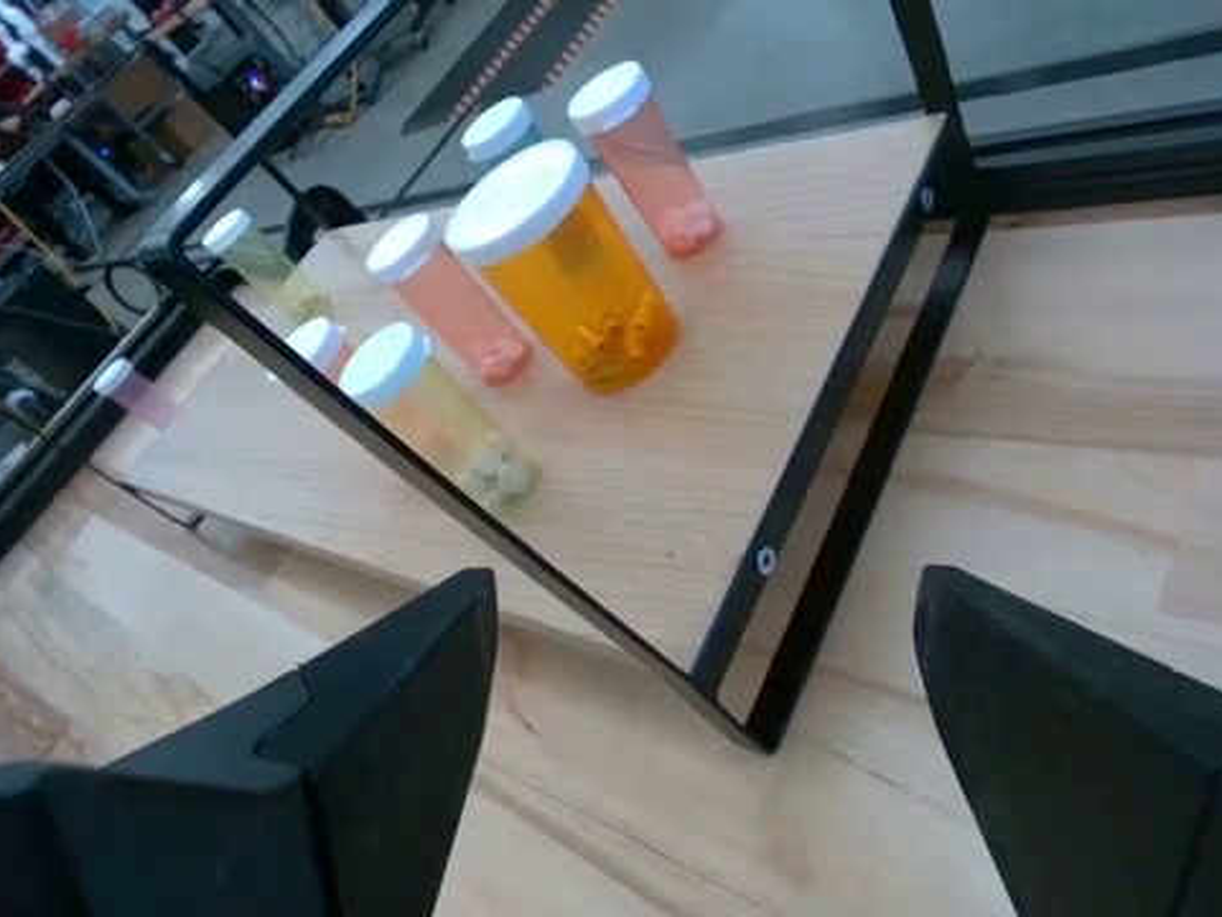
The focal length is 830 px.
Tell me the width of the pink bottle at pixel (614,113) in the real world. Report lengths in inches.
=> ~0.9 in
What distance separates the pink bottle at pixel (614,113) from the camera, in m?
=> ~0.246 m
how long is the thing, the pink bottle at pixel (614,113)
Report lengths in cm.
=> ~6.3 cm
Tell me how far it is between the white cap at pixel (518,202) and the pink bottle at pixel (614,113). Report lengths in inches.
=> ~2.0 in
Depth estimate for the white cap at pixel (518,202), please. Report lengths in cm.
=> ~22.1 cm
